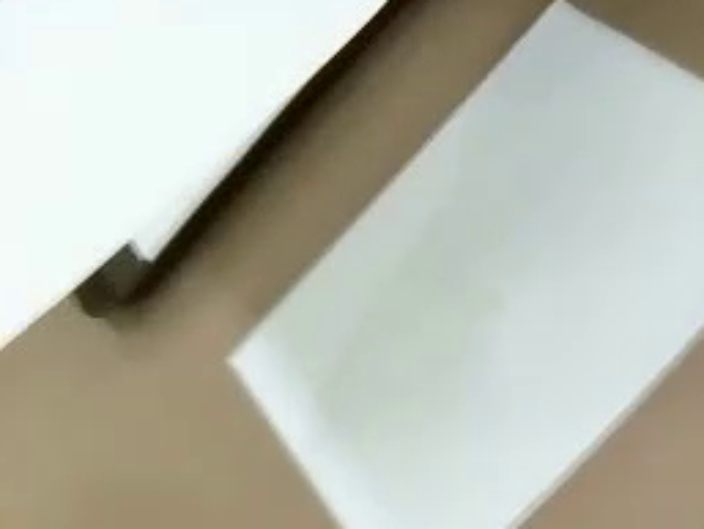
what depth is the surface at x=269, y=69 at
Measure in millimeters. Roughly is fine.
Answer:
331
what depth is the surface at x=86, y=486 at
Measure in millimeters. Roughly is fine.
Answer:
618
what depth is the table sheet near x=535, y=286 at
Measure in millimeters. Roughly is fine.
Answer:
496
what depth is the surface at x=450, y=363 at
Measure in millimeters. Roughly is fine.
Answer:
504
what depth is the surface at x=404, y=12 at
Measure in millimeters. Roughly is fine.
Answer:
648
